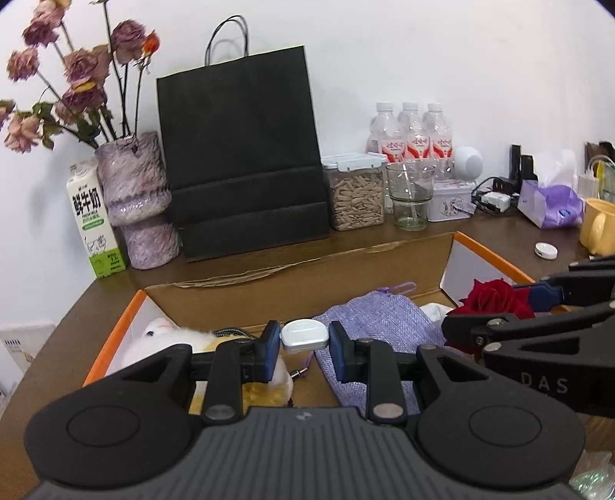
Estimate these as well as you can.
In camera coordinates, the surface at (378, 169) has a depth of 18.5 in.
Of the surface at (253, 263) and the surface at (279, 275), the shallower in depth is the surface at (279, 275).
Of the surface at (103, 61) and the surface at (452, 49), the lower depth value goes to the surface at (103, 61).
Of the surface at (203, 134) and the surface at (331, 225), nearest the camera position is the surface at (203, 134).
